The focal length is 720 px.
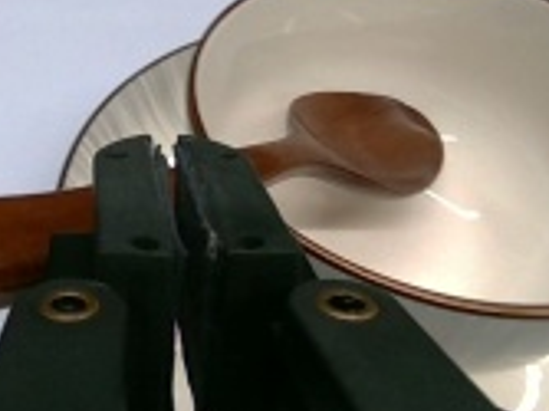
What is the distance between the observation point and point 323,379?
70 millimetres

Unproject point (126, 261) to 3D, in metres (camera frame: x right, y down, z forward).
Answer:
(-0.017, 0.007, 0.082)

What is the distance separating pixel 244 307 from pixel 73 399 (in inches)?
1.16

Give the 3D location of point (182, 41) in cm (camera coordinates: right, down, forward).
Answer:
(-3.8, -6.8, 29.2)

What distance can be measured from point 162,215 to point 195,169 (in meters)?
0.016

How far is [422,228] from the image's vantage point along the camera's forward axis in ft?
0.738

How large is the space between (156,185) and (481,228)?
0.472 feet

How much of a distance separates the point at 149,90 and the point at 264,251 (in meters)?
0.151

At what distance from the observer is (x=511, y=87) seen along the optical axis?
220 mm

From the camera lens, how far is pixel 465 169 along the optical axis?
231mm

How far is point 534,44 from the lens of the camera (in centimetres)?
21.2

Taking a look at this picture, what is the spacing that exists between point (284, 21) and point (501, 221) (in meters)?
0.085

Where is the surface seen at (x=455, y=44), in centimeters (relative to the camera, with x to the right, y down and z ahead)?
(5.0, -4.6, 22.0)

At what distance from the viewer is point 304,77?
0.216 metres

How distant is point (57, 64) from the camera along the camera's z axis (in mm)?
272

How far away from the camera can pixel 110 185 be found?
3.88 inches

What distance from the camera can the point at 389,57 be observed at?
222 millimetres
